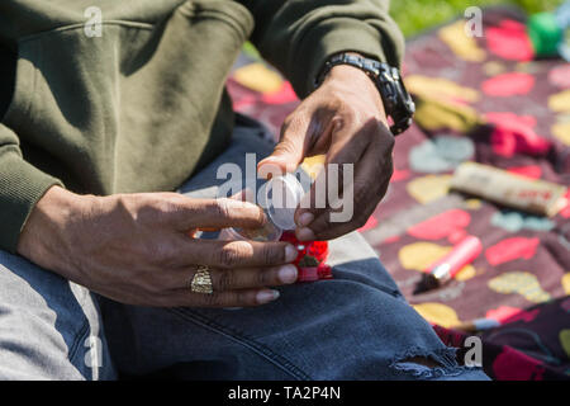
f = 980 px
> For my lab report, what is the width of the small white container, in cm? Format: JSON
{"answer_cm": 4}
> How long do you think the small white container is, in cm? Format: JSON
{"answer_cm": 5}
